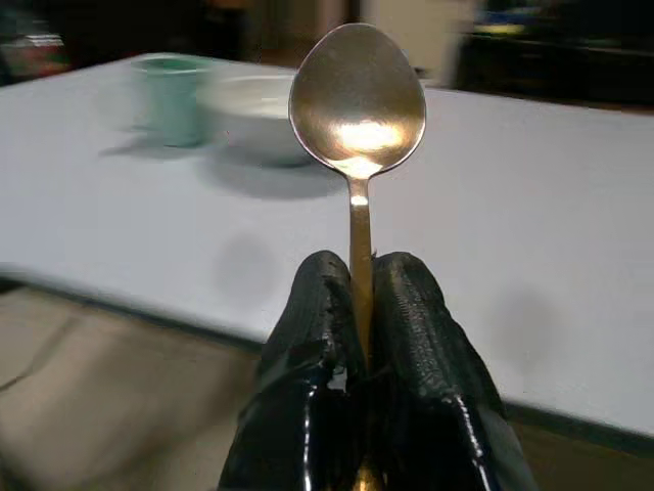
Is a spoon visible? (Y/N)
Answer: Y
